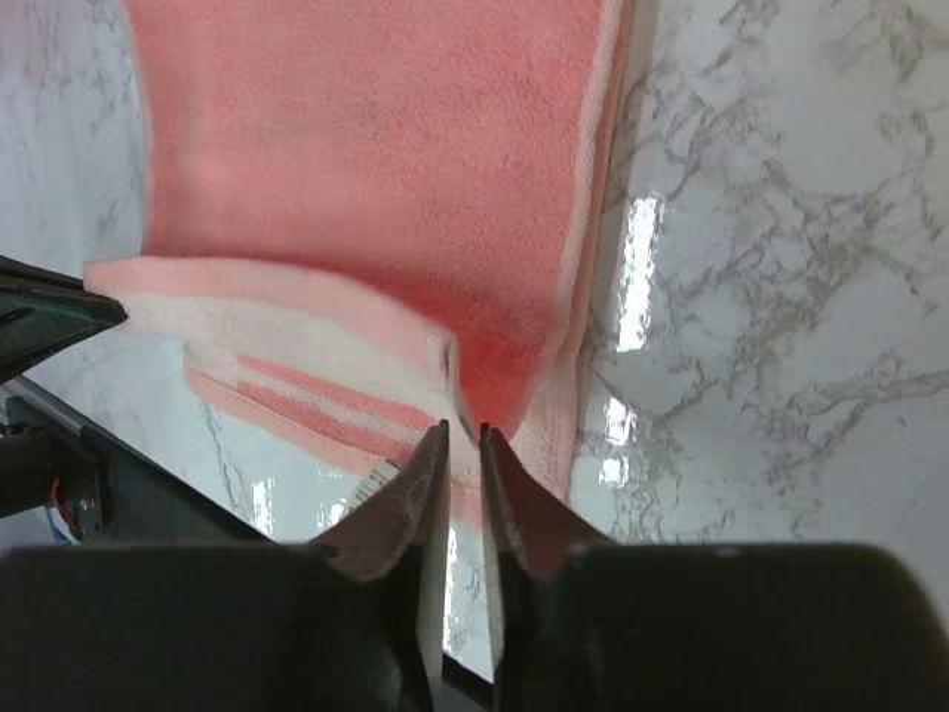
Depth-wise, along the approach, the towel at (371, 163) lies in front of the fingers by 102 mm.
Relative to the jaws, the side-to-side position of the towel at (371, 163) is 32 mm left.
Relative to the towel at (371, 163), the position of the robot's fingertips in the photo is lower.
